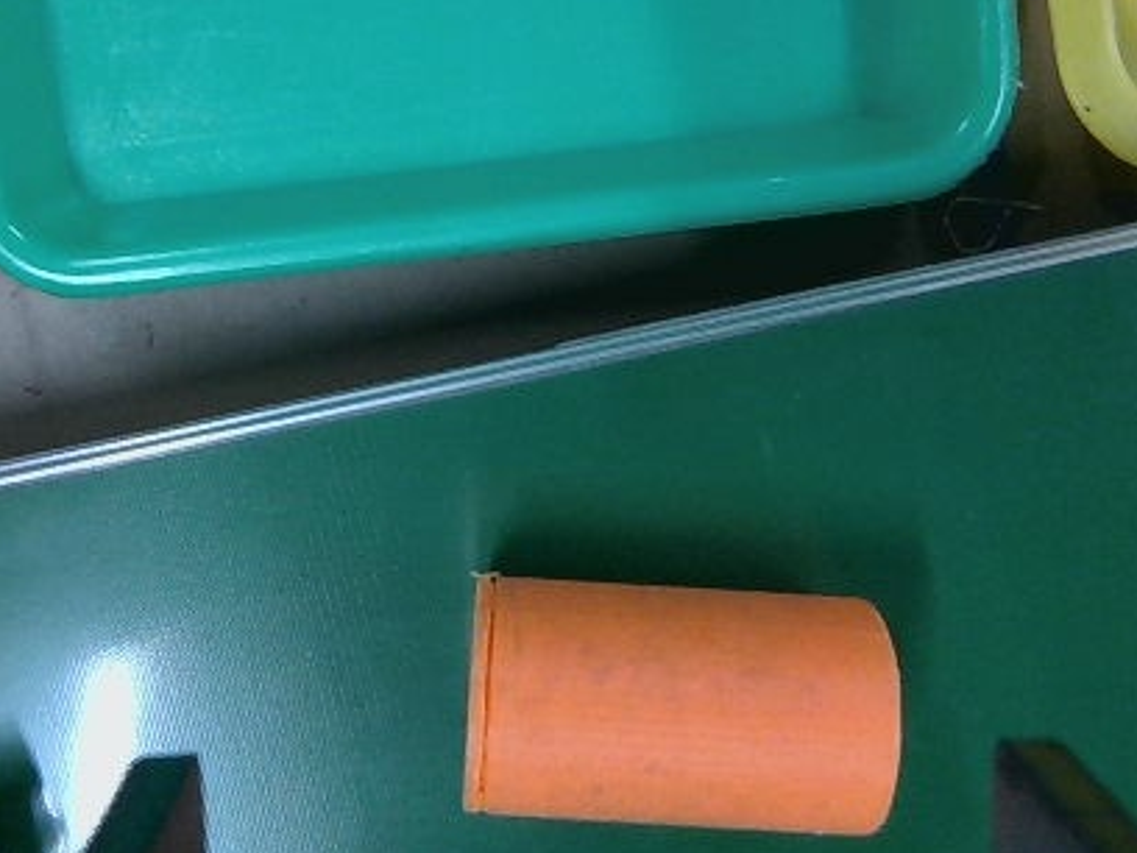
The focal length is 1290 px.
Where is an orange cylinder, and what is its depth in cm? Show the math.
Location: (650, 706)
Edge pixels: (472, 693), (898, 720)
Size in pixels = √((898 - 472)² + (720 - 693)²) = 427 px
Actual size ≈ 8.2 cm
Depth = focal length · actual size / size in pixels = 1290 · 8.2 / 427 = 24.8 cm
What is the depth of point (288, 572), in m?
0.275
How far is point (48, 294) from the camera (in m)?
0.309
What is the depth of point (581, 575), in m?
0.277
